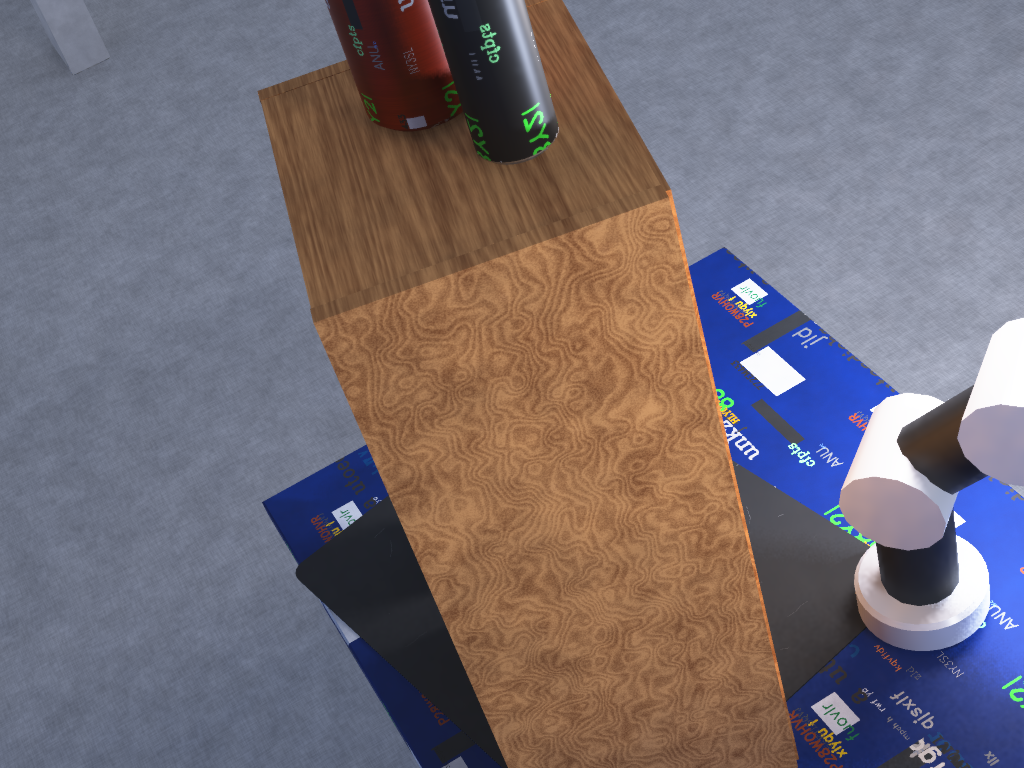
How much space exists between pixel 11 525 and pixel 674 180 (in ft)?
4.46

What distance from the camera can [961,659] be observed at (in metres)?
1.36

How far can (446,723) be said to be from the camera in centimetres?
143.9

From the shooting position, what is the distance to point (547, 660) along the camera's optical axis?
1.16 meters

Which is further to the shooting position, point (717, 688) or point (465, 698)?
point (465, 698)

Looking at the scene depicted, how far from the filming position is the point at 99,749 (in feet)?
8.03

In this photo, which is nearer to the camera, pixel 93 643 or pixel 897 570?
pixel 897 570

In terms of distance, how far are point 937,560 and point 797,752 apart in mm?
191

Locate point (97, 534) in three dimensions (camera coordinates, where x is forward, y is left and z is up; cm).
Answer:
(278.9, 70.3, -25.5)

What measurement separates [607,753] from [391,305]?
18.64 inches

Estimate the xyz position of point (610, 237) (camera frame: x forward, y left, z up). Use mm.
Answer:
(942, -56, 84)

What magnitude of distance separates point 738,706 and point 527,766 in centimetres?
16.7

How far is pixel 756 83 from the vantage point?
3.27 metres

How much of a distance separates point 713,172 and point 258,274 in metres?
0.90

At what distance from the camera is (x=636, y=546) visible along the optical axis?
3.645ft

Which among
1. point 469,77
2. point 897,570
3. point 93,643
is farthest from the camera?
point 93,643

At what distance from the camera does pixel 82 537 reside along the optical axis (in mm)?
2793

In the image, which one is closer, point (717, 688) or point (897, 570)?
point (717, 688)

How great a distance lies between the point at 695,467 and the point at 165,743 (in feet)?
5.13

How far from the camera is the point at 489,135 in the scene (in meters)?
0.98

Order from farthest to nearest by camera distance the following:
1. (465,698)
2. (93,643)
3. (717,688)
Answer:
(93,643), (465,698), (717,688)

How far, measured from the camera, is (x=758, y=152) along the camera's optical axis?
10.187 ft

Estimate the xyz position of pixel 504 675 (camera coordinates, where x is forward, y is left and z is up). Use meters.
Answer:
(1.163, 0.005, -0.206)
